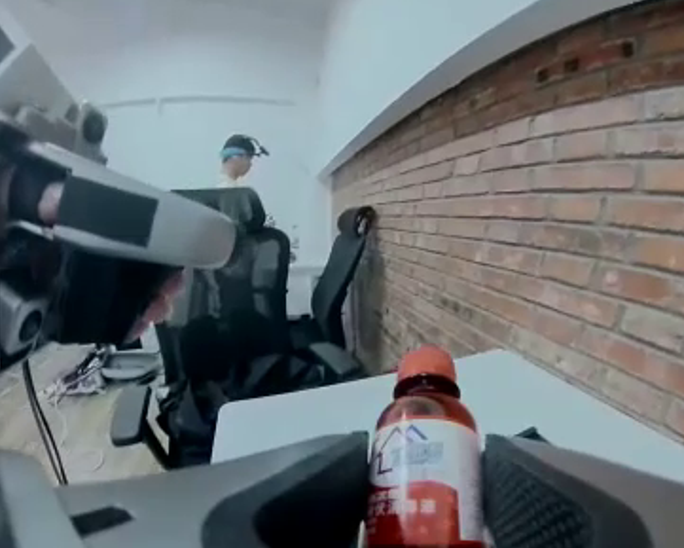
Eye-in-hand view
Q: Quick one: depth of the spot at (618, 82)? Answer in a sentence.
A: Looking through the camera, the spot at (618, 82) is about 28.3 cm away.
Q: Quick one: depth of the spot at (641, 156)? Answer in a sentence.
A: Looking through the camera, the spot at (641, 156) is about 26.7 cm away.
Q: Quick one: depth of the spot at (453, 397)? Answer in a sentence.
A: Looking through the camera, the spot at (453, 397) is about 11.4 cm away.
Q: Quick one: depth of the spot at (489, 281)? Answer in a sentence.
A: Looking through the camera, the spot at (489, 281) is about 63.7 cm away.
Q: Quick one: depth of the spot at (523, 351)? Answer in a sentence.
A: Looking through the camera, the spot at (523, 351) is about 52.1 cm away.
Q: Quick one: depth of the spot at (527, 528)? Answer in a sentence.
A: Looking through the camera, the spot at (527, 528) is about 5.7 cm away.
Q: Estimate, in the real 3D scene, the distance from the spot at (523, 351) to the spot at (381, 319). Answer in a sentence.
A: The vector from the spot at (523, 351) to the spot at (381, 319) has a length of 92.2 cm.
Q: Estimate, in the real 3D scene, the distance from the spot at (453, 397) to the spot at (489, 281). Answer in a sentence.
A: Going straight from the spot at (453, 397) to the spot at (489, 281) covers 60.9 cm.
